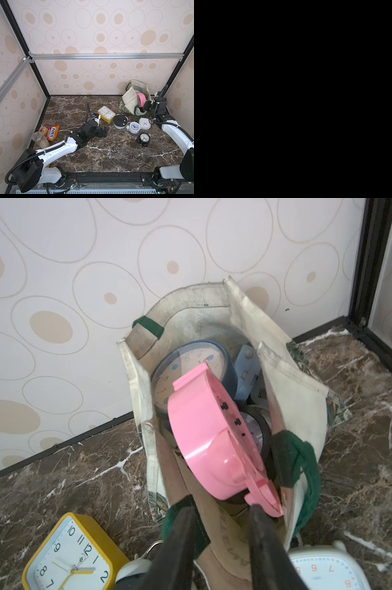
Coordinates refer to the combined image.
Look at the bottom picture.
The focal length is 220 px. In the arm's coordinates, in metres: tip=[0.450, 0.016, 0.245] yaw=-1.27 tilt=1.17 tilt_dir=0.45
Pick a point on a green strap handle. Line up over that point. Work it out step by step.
Green strap handle: pixel (299, 466)
Spot straight below the gripper: (283, 561)
Gap right in the image ≈ 0.037 m
Gap up in the image ≈ 0.039 m
Image right, in the arm's axes = (cos(yaw), sin(yaw)) = (cos(-1.27), sin(-1.27)) = (0.296, -0.955)
Image up, in the arm's axes = (-sin(yaw), cos(yaw)) = (0.955, 0.296)
Move = gap right * image right + gap up * image up = 0.037 * (0.296, -0.955) + 0.039 * (0.955, 0.296) = (0.048, -0.024) m
Target = tip + move = (0.450, 0.016) + (0.048, -0.024) = (0.498, -0.008) m
Length of the move = sqrt(0.048^2 + (-0.024)^2) = 0.054 m
Lined up to begin with (within 0.02 m)? 0.054 >= 0.02, so no
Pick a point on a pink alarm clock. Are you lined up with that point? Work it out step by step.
Pink alarm clock: pixel (206, 435)
Spot straight below the gripper: (283, 561)
Gap right in the image ≈ -0.025 m
Gap up in the image ≈ 0.061 m
Image right, in the arm's axes = (cos(yaw), sin(yaw)) = (cos(-1.27), sin(-1.27)) = (0.296, -0.955)
Image up, in the arm's axes = (-sin(yaw), cos(yaw)) = (0.955, 0.296)
Move = gap right * image right + gap up * image up = -0.025 * (0.296, -0.955) + 0.061 * (0.955, 0.296) = (0.051, 0.042) m
Target = tip + move = (0.450, 0.016) + (0.051, 0.042) = (0.501, 0.058) m
Length of the move = sqrt(0.051^2 + 0.042^2) = 0.066 m
Lined up (within 0.02 m)? 0.066 >= 0.02, so no
